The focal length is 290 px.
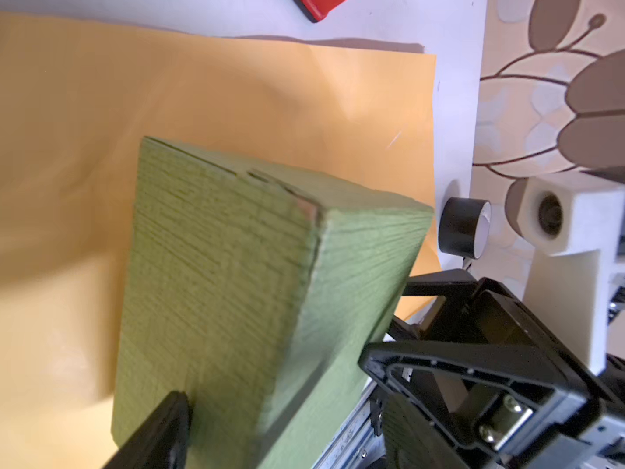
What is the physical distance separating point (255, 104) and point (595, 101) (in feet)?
1.842

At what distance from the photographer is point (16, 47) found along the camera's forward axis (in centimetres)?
10.1

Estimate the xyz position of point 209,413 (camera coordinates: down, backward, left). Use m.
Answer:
(0.053, -0.088, 0.033)

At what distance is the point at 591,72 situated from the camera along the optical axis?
478 mm

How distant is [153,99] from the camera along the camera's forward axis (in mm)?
139

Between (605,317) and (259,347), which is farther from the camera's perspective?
(605,317)

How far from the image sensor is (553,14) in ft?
1.589

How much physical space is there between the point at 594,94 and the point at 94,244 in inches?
26.10

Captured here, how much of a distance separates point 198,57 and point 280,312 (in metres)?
0.142

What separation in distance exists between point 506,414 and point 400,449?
106 millimetres

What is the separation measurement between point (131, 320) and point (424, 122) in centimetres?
36.4

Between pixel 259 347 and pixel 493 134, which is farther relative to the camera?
pixel 493 134

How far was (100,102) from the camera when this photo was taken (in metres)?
0.123

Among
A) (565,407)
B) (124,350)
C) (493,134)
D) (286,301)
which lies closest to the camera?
(286,301)

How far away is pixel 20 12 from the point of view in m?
0.101

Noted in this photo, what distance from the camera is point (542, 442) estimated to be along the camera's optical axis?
15.4cm

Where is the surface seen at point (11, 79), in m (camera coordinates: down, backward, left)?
(-0.054, -0.101, 0.112)

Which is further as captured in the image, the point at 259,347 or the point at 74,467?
the point at 74,467

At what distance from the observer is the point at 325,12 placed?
19.8cm

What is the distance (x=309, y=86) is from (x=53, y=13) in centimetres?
14.8

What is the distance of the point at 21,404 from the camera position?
0.377 feet

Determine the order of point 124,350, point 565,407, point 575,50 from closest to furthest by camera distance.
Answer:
point 124,350, point 565,407, point 575,50

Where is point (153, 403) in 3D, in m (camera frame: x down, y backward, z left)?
(0.060, -0.104, 0.060)
